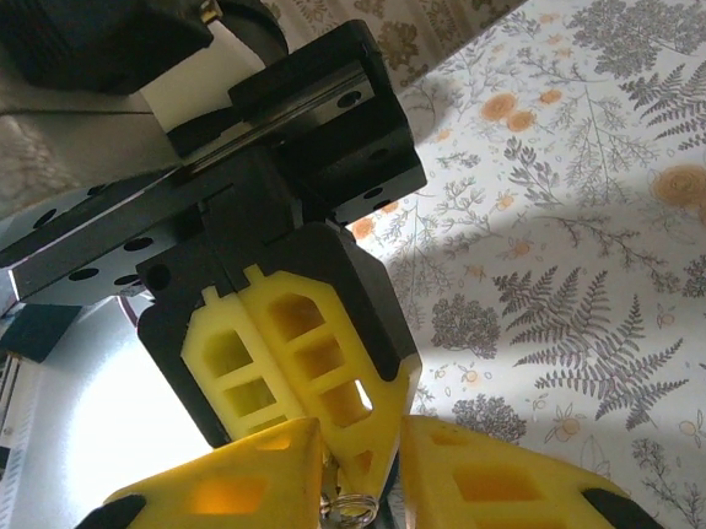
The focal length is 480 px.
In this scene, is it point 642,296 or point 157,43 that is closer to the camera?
point 157,43

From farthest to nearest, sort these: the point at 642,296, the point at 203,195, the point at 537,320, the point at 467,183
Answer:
the point at 467,183
the point at 537,320
the point at 642,296
the point at 203,195

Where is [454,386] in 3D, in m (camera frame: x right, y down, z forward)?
(0.082, 0.098, 0.387)

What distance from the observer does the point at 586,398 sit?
0.331 metres

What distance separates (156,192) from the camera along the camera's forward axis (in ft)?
0.351

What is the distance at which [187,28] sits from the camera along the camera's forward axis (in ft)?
0.199

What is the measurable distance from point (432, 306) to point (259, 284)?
348 mm

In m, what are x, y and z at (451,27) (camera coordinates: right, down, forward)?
(0.143, -0.344, 0.686)

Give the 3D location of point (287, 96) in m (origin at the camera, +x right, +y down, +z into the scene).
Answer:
(-0.015, -0.038, 0.107)

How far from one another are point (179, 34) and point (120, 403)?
649 mm

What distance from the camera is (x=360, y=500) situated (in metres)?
0.110

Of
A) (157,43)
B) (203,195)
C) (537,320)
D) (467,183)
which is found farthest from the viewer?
(467,183)

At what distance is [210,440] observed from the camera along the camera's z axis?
11.4 centimetres

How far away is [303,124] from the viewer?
0.372 feet

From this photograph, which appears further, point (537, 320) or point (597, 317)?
point (537, 320)

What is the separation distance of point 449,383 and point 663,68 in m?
0.355

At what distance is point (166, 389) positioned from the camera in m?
0.578

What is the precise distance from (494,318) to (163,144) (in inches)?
14.15

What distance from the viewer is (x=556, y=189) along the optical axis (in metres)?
0.433

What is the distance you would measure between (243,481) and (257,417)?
0.040 metres

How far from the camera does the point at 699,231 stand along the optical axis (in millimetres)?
348

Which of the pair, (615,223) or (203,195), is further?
(615,223)

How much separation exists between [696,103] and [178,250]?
0.464 m
